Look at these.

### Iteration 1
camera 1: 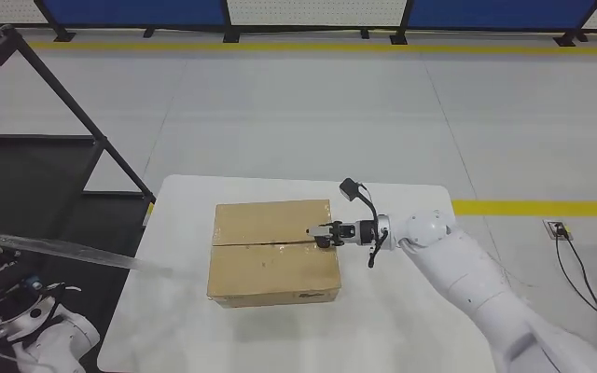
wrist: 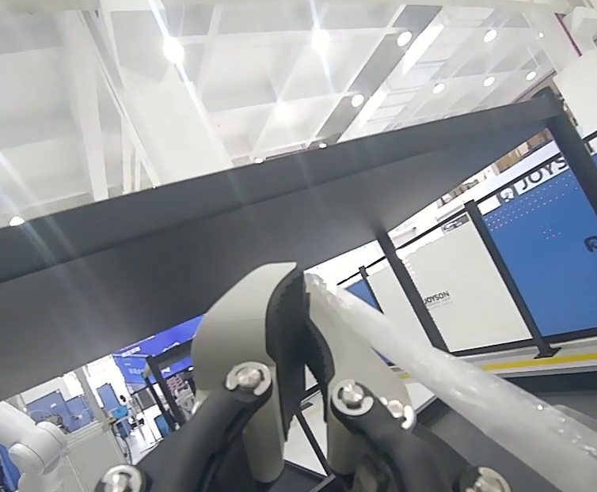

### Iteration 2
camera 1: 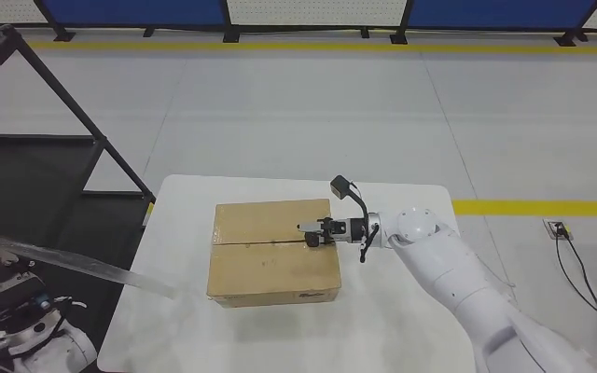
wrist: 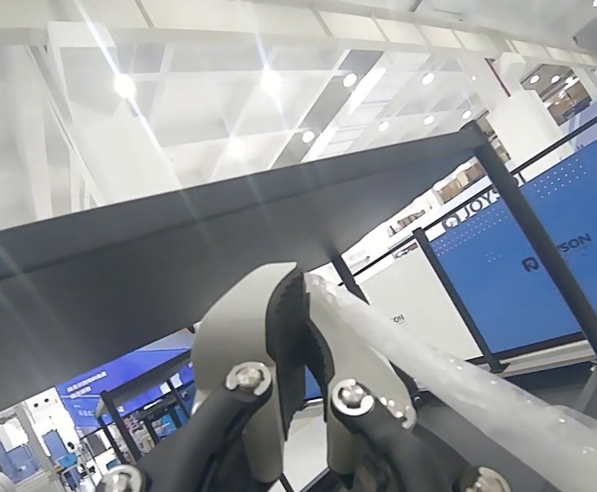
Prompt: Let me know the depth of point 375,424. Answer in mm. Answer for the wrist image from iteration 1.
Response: 76 millimeters

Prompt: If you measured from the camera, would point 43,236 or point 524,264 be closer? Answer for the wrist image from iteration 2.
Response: Point 43,236

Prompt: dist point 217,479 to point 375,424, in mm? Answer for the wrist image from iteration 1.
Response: 35 millimeters

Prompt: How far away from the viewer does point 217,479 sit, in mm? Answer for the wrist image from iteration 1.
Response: 71 millimeters

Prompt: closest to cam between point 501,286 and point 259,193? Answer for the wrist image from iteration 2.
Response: Point 259,193

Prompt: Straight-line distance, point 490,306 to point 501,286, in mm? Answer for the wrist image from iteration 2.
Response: 167 millimeters

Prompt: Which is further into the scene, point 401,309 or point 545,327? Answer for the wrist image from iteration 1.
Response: Point 401,309

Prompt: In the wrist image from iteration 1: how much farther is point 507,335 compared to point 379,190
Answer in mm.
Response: 2227 millimeters

